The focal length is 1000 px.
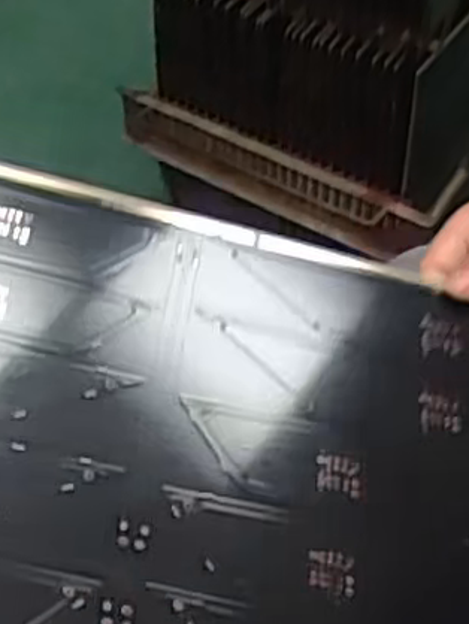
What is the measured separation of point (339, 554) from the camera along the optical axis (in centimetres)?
36.6

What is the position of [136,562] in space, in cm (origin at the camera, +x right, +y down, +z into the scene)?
(-3.2, 8.2, 34.5)

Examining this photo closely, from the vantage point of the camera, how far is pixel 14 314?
375mm

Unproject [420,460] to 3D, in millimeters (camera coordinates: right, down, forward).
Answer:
(73, 58, 398)

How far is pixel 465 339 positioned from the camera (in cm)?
42.7

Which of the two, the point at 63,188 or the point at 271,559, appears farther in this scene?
the point at 63,188

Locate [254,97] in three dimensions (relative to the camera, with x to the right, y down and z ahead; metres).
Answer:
(0.021, -0.228, 1.041)

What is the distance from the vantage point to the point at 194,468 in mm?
367

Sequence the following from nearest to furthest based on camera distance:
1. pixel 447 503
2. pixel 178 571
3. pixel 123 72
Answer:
pixel 178 571 → pixel 447 503 → pixel 123 72

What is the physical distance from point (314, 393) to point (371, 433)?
27 mm

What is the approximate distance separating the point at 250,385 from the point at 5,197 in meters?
0.12

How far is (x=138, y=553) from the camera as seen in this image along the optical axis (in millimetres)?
346

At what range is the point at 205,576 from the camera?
1.142 feet

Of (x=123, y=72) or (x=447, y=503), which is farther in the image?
(x=123, y=72)

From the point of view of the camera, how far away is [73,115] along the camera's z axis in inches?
52.11

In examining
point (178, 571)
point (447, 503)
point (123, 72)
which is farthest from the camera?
point (123, 72)

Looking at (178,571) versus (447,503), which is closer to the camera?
(178,571)

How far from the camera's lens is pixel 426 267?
454mm

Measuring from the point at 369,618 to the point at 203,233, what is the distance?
0.16 m

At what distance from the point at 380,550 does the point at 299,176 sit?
73.4 centimetres

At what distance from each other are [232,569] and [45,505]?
0.220ft

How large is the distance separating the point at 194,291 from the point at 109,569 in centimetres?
11.2

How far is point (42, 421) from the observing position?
360mm
